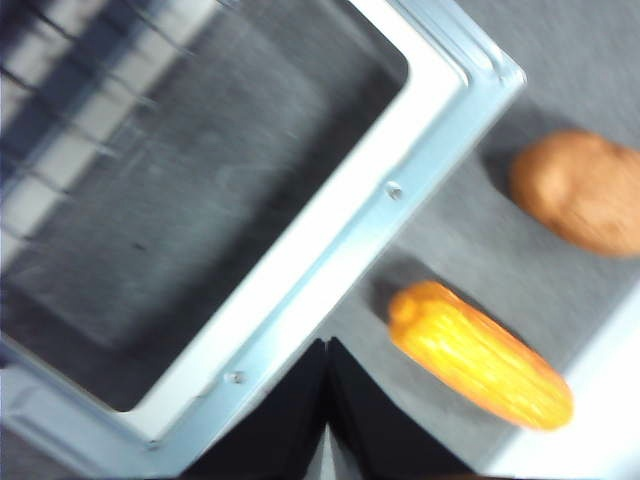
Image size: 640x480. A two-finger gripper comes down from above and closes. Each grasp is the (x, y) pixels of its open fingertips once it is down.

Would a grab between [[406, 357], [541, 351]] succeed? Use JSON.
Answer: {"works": false, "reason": "slips"}

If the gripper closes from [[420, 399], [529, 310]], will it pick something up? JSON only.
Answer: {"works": true}

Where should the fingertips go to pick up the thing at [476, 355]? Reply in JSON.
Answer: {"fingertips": [[439, 395], [505, 308]]}

